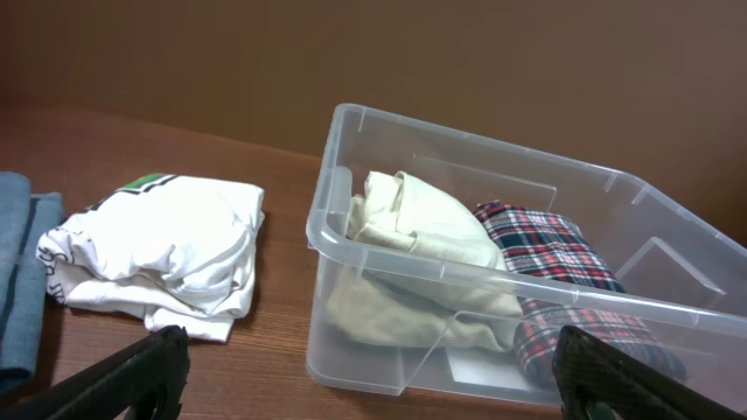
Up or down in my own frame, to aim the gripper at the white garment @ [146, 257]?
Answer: Down
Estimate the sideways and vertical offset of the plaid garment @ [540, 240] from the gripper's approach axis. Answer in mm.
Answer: Right: 175 mm, then down: 131 mm
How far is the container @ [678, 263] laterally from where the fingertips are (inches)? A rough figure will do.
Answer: Right: 12 in
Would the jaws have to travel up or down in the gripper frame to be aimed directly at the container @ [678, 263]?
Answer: Down
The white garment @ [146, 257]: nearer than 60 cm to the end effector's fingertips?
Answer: Yep
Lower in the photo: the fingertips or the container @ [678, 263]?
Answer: The fingertips
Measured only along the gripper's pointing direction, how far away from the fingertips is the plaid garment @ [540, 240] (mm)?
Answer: Around 274 mm
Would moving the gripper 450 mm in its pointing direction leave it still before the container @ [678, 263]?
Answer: Nope
